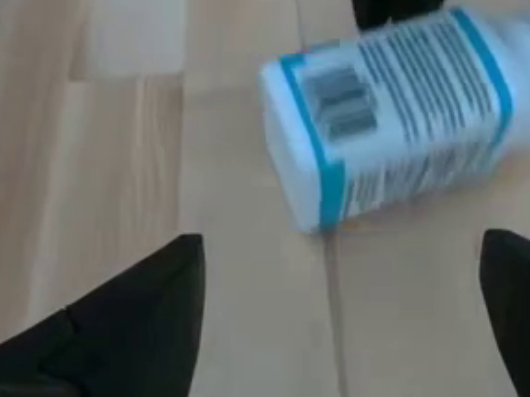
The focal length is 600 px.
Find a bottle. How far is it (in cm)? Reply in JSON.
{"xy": [401, 106], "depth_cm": 14.8}
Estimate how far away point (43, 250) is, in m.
0.183
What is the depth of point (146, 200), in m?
0.191
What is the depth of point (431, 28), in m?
0.159
